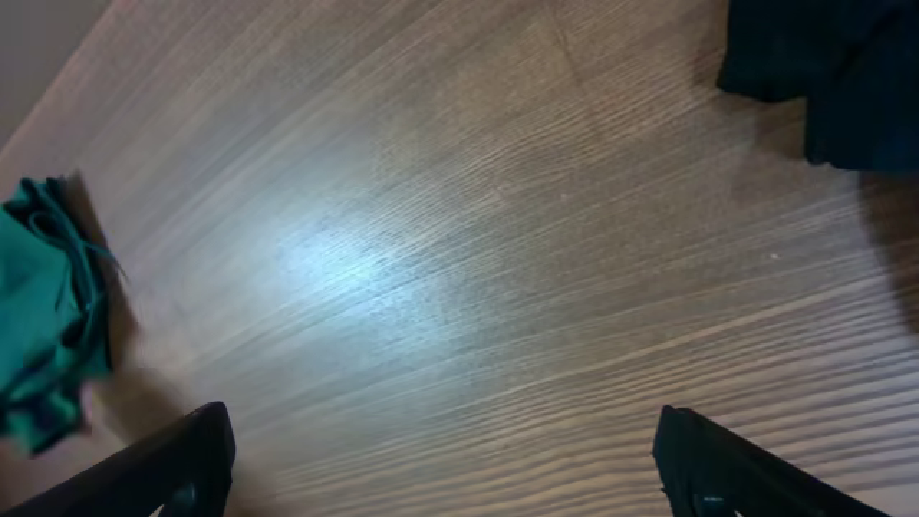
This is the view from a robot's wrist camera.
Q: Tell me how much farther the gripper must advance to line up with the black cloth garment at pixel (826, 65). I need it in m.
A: 0.146
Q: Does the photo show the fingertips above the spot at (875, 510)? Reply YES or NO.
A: YES
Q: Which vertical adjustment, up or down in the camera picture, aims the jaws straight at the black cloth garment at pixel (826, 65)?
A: up
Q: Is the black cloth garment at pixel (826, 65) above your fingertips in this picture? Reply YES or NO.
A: YES
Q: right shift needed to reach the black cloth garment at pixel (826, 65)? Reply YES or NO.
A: YES
